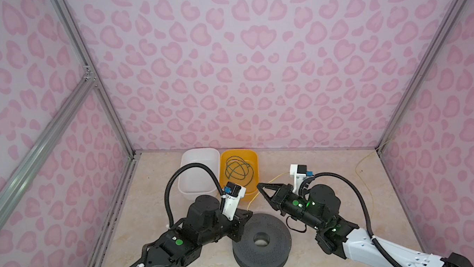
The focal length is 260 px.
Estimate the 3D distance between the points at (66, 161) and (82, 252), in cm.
32.3
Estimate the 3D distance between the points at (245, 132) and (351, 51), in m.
0.52
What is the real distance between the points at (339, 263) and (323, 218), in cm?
37.8
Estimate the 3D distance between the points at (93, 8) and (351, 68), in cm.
88.4
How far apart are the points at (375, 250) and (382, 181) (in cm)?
69.6
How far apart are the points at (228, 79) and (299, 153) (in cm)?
47.7
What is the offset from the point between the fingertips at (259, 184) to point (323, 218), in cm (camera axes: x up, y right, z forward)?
-7.1, 14.0, -14.5
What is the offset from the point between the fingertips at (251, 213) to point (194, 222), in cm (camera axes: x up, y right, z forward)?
1.0, -13.2, -18.7
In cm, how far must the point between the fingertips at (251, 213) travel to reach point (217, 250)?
24.8
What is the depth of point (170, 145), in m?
1.25
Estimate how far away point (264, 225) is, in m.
0.91
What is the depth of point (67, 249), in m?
0.84
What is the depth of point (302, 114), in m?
1.12
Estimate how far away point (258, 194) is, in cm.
74.3
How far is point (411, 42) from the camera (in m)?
0.89
